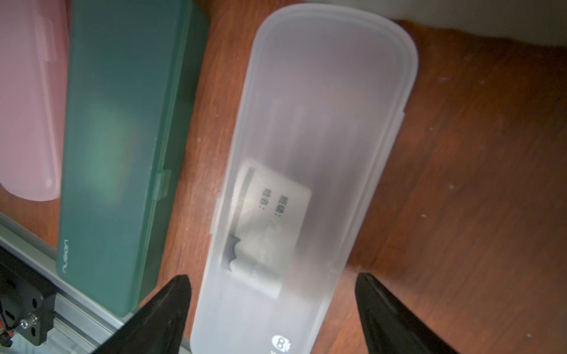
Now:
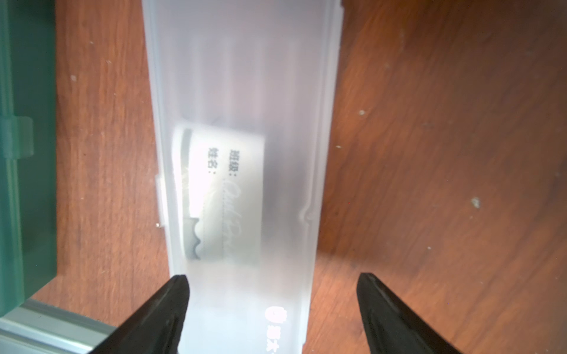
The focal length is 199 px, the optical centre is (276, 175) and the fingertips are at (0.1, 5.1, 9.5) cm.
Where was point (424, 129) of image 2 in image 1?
[524, 209]
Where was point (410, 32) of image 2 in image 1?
[510, 118]
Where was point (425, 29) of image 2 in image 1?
[526, 119]
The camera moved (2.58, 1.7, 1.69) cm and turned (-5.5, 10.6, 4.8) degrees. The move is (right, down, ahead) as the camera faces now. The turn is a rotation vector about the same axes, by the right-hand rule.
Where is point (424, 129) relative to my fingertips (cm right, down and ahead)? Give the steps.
Same point in image 1: (524, 209)
Lens distortion: small, but non-square pixels can throw off triangulation
Depth by eye ≈ 9.7 cm
Right of the camera ≈ 7.3 cm
Down from the camera ≈ -2.1 cm
From the fingertips = (right, down, depth) - fingertips = (7.3, -2.1, 9.7) - (0.1, 5.1, 9.5) = (7.2, -7.2, 0.2) cm
Is that point where the fingertips would close? no
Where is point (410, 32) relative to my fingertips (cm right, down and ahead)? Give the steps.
Same point in image 1: (510, 118)
Lens distortion: small, but non-square pixels can throw off triangulation
Depth by eye ≈ 8.5 cm
Right of the camera ≈ 5.8 cm
Down from the camera ≈ -5.7 cm
From the fingertips = (right, down, depth) - fingertips = (5.8, -5.7, 8.5) - (0.1, 5.1, 9.5) = (5.7, -10.8, -1.0) cm
Is that point where the fingertips would close? no
